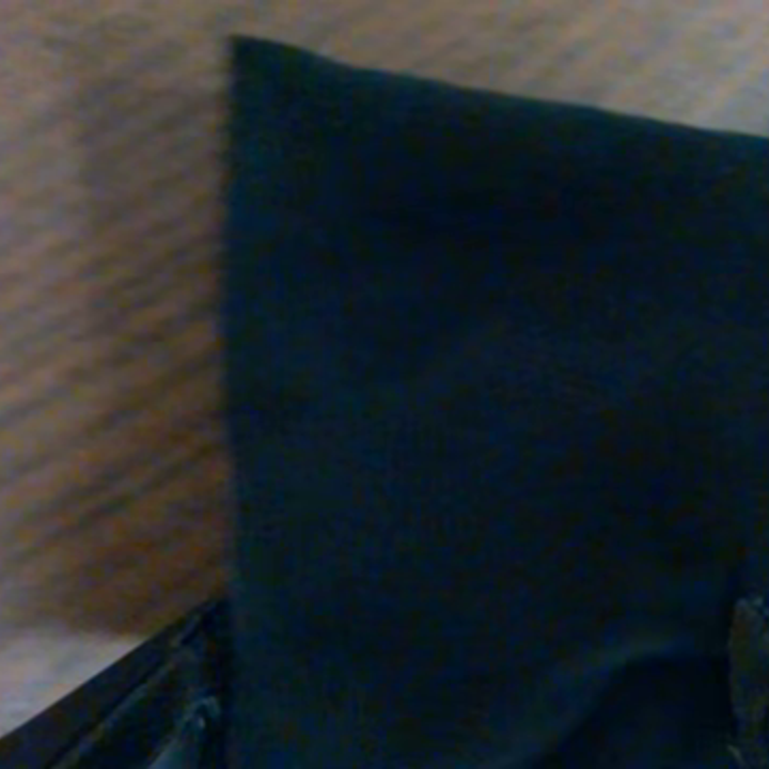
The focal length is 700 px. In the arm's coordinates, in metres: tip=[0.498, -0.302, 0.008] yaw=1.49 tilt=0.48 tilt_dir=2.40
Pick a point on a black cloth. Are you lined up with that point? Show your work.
Black cloth: pixel (663, 370)
Spot straight below the gripper: (471, 616)
Gap right in the picture: about 0.030 m
Gap up in the picture: about 0.036 m
Picture right, in the arm's axes = (cos(yaw), sin(yaw)) = (cos(1.49), sin(1.49)) = (0.081, 0.997)
Picture up, in the arm's axes = (-sin(yaw), cos(yaw)) = (-0.997, 0.081)
Move = gap right * picture right + gap up * picture up = 0.030 * (0.081, 0.997) + 0.036 * (-0.997, 0.081) = (-0.033, 0.033) m
Target = tip + move = (0.498, -0.302) + (-0.033, 0.033) = (0.465, -0.269) m
Distance to move = sqrt((-0.033)^2 + 0.033^2) = 0.047 m
Lined up (within 0.02 m)? 0.047 >= 0.02, so no
